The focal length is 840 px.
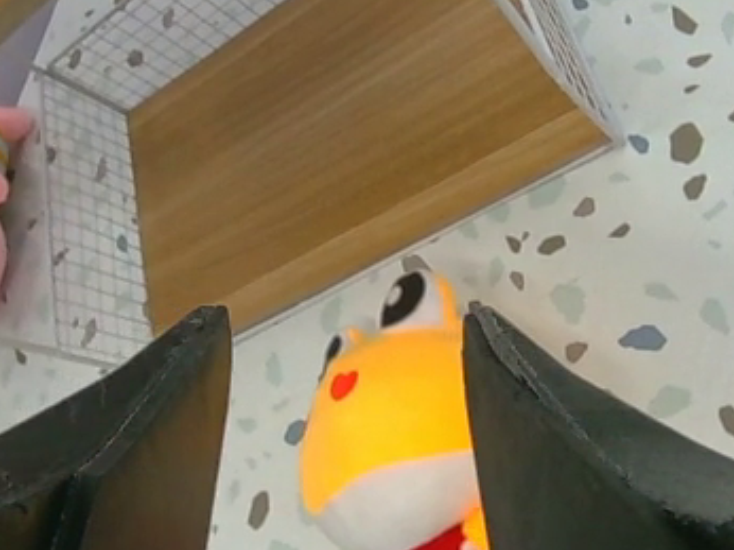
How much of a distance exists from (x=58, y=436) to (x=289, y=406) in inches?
14.58

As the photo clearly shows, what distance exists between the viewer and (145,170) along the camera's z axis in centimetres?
54.8

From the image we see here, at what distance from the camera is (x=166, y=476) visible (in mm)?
101

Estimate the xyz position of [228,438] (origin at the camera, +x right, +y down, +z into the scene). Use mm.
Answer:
(-78, 91, 472)

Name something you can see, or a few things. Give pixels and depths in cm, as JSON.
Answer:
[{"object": "toy", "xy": [397, 434], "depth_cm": 31.3}]

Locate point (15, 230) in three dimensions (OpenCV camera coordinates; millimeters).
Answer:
(-272, -35, 638)

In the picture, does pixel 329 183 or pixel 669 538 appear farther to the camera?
pixel 329 183

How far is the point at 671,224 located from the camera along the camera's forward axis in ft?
1.194

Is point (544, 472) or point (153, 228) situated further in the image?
point (153, 228)

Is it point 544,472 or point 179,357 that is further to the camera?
point 179,357

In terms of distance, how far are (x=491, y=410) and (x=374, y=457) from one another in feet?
0.663

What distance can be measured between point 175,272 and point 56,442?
0.431 metres

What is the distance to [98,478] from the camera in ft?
0.249

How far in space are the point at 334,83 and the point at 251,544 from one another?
0.840 ft

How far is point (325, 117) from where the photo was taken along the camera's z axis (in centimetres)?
47.0

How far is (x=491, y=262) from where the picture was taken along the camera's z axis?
407 mm

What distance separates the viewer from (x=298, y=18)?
0.504m

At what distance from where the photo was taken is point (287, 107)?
489mm
